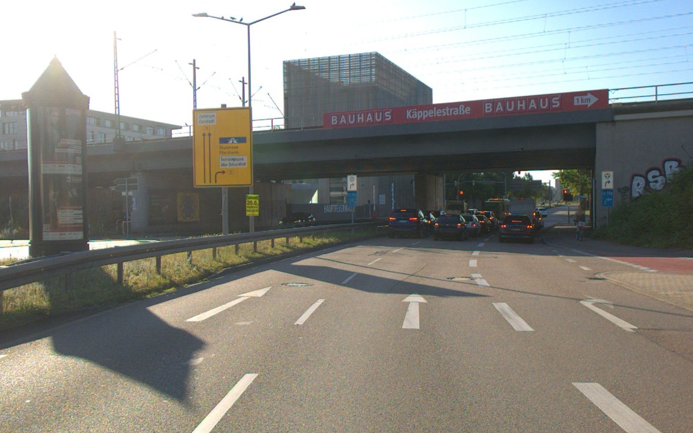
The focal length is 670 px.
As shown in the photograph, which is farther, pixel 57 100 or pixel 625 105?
pixel 625 105

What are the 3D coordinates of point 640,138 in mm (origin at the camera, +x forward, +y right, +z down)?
(35758, 15876, -4007)

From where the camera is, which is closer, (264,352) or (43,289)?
(264,352)

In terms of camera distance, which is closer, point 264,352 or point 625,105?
point 264,352

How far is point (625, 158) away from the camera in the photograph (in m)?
36.1

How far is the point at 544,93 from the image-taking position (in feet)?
124

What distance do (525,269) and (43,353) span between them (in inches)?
577

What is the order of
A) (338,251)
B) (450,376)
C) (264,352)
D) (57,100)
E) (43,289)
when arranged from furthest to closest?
(338,251)
(57,100)
(43,289)
(264,352)
(450,376)

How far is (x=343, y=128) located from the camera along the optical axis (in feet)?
144

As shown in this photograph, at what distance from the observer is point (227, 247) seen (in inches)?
803

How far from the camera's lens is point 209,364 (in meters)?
6.83

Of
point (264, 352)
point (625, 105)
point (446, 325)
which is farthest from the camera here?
point (625, 105)

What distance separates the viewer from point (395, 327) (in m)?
9.49

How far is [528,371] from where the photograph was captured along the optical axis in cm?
676

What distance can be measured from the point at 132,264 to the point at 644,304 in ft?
37.4

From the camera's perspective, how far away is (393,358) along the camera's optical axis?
7.33 metres

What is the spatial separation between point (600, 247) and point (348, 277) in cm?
1717

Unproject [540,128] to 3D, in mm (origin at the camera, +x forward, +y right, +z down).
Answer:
(40074, 11734, -5062)

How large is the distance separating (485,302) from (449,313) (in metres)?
1.45

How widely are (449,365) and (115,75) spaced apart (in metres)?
50.9

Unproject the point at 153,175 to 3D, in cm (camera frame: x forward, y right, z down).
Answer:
(5568, -1599, -324)

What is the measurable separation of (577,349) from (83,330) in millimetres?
6298

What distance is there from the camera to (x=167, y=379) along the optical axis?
20.4 feet
